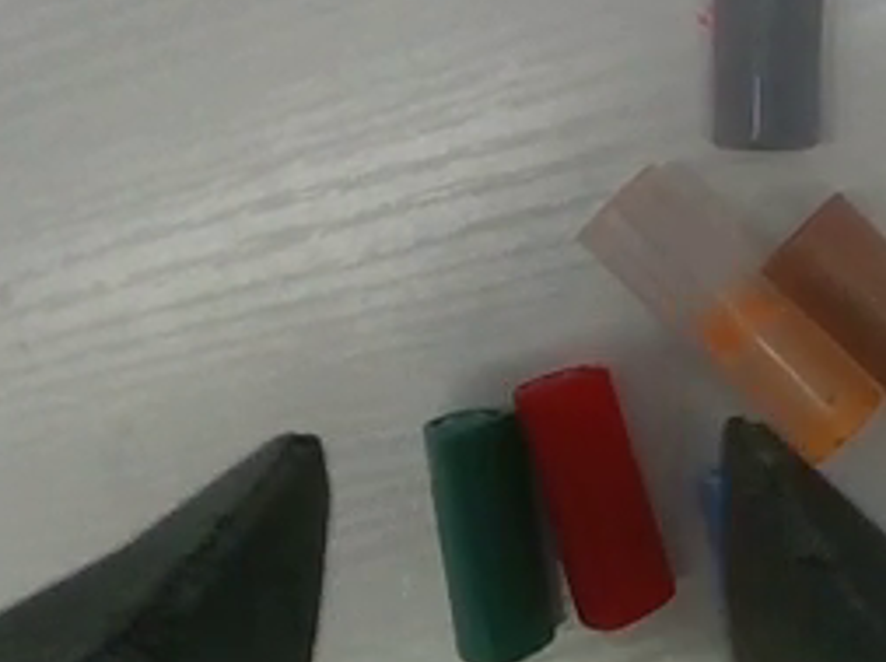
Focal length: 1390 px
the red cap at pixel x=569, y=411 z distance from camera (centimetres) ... 16
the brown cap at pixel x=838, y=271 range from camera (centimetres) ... 16
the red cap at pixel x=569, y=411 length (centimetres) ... 3
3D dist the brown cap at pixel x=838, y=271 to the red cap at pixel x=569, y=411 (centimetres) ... 4
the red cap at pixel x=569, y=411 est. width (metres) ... 0.01
